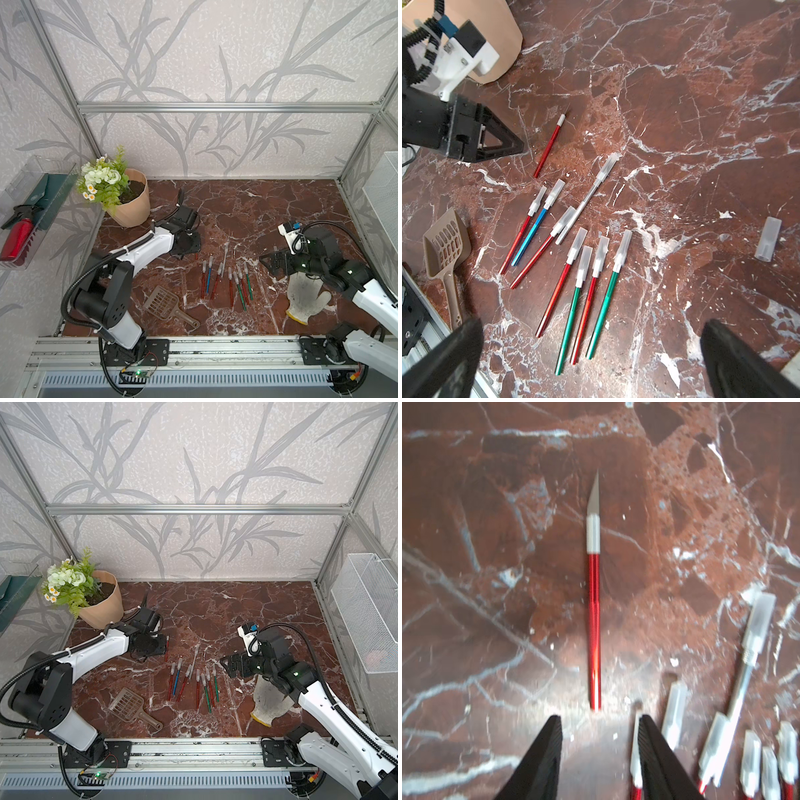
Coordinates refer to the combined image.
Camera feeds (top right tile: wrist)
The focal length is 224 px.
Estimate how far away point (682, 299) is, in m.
0.237
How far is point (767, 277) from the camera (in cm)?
21.3
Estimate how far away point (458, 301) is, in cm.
34.6
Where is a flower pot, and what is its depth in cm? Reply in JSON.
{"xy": [505, 40], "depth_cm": 47.9}
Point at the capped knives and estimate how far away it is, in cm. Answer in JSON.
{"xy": [606, 304], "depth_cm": 26.1}
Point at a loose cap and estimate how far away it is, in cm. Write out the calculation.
Position in the image: (767, 242)
Edges: (762, 260), (774, 217)
Size in the image = sqrt((774 - 762)**2 + (260 - 217)**2) = 45 px
Actual size ~ 4.4 cm
Distance from the camera = focal length * actual size / size in the image = 224 * 4.4 / 45 = 21.9 cm
